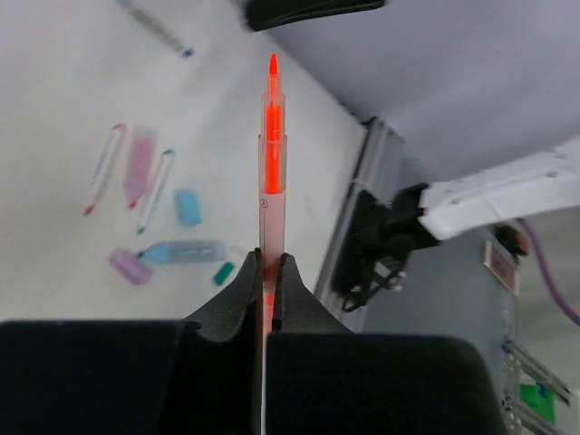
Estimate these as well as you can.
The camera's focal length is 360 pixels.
Operator: Determine whether the light blue cap at <188, 206> is narrower than 1.9 inches. Reply YES or NO.
Robot: YES
Operator: Need to know how long the light blue cap at <188, 206> is before moving on. [inches]
Robot: 1.8 inches end to end.
Operator: Checking: how far is the light blue pen at <182, 251> from the light blue cap at <188, 206> (inches)?
Robot: ~2.2 inches
